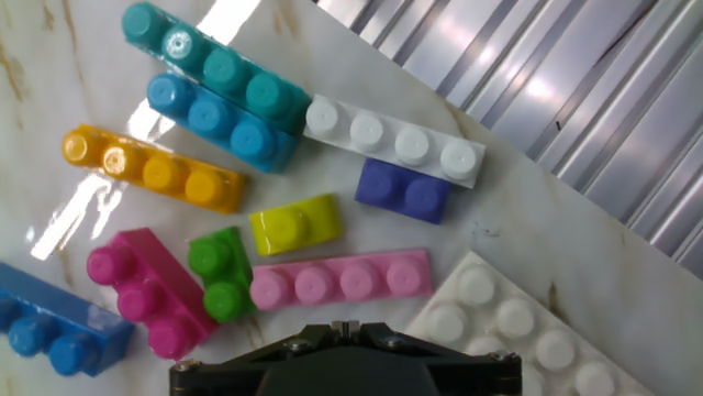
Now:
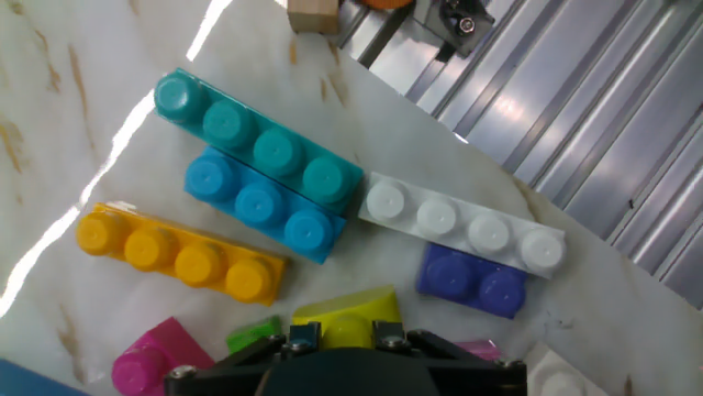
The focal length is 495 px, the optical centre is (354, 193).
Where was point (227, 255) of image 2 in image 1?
[189, 168]
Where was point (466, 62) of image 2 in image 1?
out of view
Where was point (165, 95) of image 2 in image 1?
[130, 22]
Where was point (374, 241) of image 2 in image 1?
[321, 160]
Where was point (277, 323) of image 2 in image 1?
[235, 232]
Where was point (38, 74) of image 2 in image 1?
[36, 16]
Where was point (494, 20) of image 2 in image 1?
out of view
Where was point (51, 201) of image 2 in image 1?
[46, 126]
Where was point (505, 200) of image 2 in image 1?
[438, 122]
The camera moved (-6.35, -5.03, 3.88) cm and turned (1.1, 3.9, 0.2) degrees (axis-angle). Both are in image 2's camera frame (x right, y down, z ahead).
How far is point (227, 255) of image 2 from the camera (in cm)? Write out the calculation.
Match in image 1: (189, 168)
Lens distortion: small
With the camera's turn undone = (189, 168) rotated by (-1.1, -3.9, -0.2) degrees = (151, 178)
Disparity in y = 178 - 255 = -77 px
Pixels from centre = 178 - 193 = -15 px
Depth = (focal length * move down - pixels from centre * move ahead) / disparity = (495 * (-5.03) - (-15) * 3.88) / (-77) = (-2489.85 - (-58.2)) / (-77) = -2431.65 / (-77) = 31.6 cm
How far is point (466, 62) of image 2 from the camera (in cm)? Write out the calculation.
Match in image 1: out of view, so can't triangulate
Depth ~ 33.0 cm
